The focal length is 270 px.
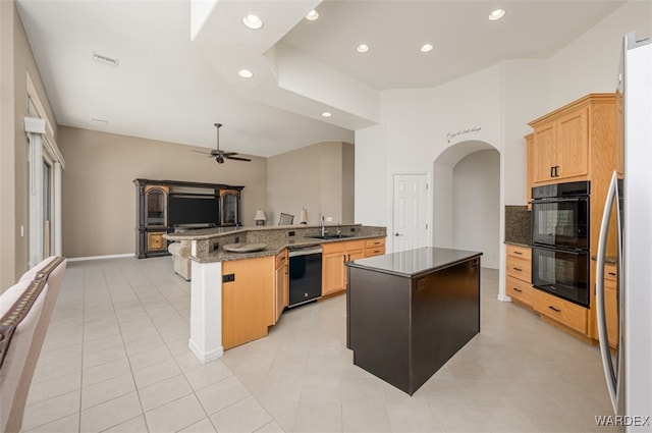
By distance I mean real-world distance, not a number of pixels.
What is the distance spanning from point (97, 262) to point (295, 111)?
6.20 m

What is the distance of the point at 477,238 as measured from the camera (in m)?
5.80

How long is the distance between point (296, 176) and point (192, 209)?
3.30m

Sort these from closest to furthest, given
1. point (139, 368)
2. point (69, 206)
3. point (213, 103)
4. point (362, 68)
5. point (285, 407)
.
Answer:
point (285, 407)
point (139, 368)
point (362, 68)
point (213, 103)
point (69, 206)

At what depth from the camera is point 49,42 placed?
3346mm

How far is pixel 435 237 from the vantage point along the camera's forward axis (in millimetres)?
4688

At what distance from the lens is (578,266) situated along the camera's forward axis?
2672 millimetres

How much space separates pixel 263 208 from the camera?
9.88 metres

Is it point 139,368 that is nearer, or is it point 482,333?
point 139,368

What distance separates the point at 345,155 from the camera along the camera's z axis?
7.87 meters

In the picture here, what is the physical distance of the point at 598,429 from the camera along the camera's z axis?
158 cm

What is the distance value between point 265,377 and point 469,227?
5409 millimetres

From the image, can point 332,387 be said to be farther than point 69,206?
No

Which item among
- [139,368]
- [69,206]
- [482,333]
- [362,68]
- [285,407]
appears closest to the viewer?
[285,407]

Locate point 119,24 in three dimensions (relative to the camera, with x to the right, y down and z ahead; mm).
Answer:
(-2348, -2180, 3021)

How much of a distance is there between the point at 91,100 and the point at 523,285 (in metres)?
7.86

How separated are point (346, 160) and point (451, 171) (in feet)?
11.3

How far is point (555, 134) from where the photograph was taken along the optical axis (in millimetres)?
2973

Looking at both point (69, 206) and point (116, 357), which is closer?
point (116, 357)

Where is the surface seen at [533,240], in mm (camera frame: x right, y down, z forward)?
(2512, 296, 3217)

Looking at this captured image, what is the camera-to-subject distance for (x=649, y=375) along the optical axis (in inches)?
32.2

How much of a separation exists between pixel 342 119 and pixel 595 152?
129 inches

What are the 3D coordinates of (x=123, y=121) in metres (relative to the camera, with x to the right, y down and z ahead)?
(-4.71, -2.21, 6.19)
